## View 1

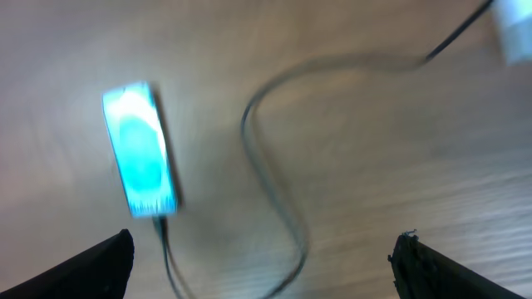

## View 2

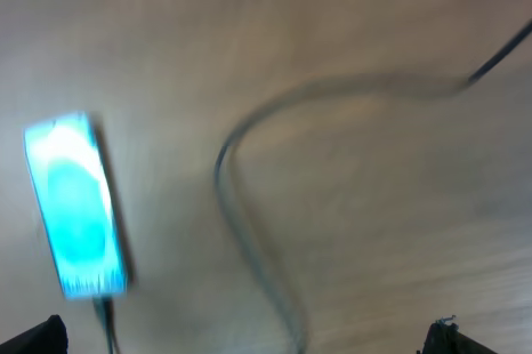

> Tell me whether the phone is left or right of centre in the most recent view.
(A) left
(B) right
A
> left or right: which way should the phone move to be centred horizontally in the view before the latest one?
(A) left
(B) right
B
